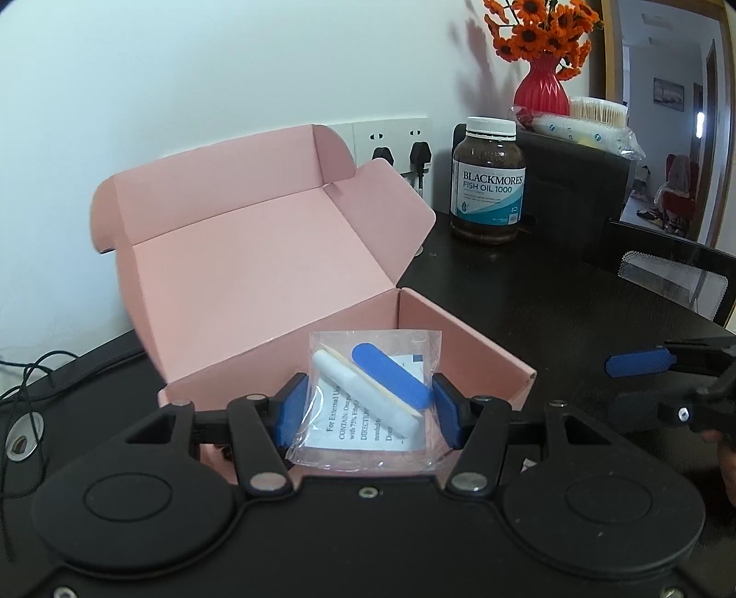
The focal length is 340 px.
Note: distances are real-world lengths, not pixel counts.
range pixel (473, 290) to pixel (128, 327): 38.2 centimeters
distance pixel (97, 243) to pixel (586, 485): 24.7 centimeters
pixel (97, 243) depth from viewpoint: 16.1 centimeters
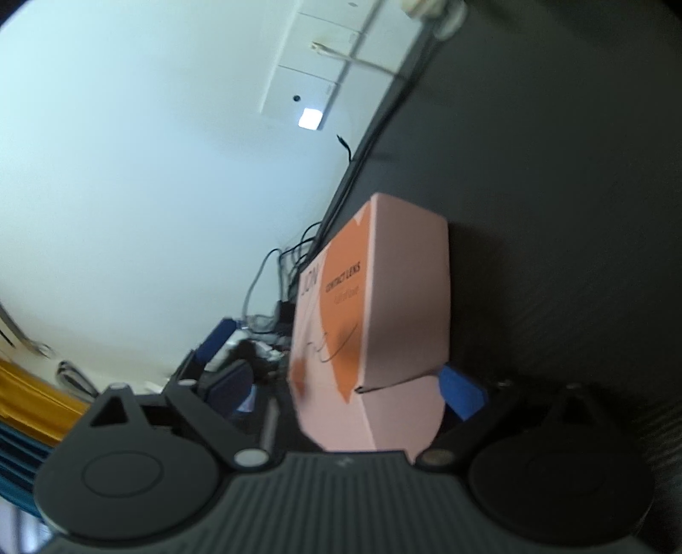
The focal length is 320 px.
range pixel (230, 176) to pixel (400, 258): 43.5 centimeters
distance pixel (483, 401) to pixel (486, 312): 7.6 centimeters
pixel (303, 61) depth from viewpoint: 34.4 centimeters
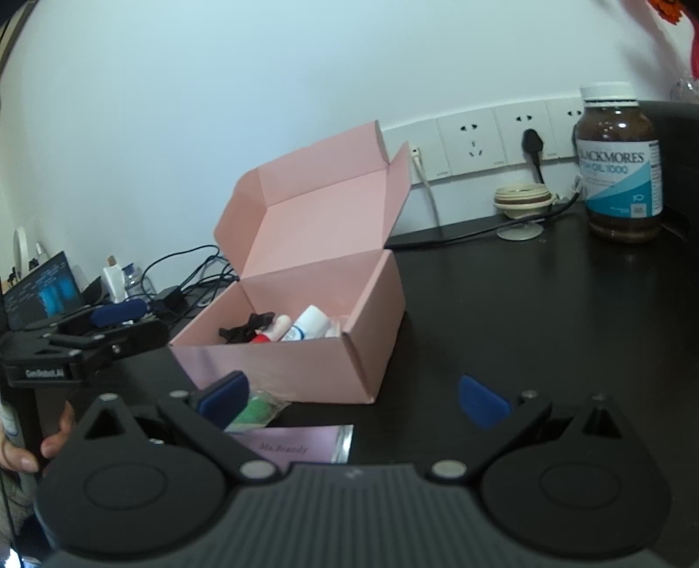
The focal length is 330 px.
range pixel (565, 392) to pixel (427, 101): 40.8 centimeters
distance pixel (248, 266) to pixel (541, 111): 44.0 centimeters
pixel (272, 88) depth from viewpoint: 42.6 centimeters
